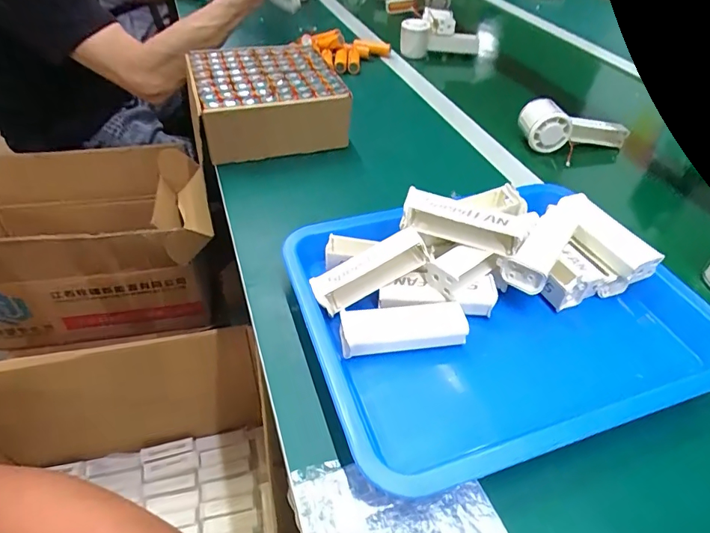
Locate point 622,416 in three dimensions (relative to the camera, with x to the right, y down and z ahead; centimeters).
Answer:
(18.3, 10.2, 30.7)

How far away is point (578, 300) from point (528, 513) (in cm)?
20.1

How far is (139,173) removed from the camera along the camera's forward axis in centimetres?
86.4

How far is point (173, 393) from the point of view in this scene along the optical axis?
0.92 m

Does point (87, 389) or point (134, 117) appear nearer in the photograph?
point (87, 389)

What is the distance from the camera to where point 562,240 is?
417 mm

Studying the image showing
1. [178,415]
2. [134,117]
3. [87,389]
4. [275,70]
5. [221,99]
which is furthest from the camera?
[134,117]

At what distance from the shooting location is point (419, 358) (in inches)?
14.33

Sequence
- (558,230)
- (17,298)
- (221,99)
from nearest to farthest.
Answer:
1. (558,230)
2. (221,99)
3. (17,298)

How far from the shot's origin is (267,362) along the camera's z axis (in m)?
0.88

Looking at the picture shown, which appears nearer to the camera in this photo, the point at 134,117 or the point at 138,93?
the point at 138,93

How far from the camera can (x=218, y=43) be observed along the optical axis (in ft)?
2.54

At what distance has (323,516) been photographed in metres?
0.28

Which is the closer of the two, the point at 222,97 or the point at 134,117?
the point at 222,97

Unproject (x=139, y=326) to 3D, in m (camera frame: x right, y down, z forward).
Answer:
(-0.407, 0.114, 0.849)

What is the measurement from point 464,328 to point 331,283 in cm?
11.6

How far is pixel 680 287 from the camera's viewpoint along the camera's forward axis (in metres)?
0.42

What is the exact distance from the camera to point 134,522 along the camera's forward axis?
0.883 feet

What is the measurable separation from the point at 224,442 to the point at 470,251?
0.81 m

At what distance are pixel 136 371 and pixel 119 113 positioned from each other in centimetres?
60.7

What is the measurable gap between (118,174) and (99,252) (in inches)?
8.52

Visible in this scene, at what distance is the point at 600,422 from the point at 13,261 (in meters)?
0.82

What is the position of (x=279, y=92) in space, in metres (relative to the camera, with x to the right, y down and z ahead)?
(-0.097, -0.224, 0.580)
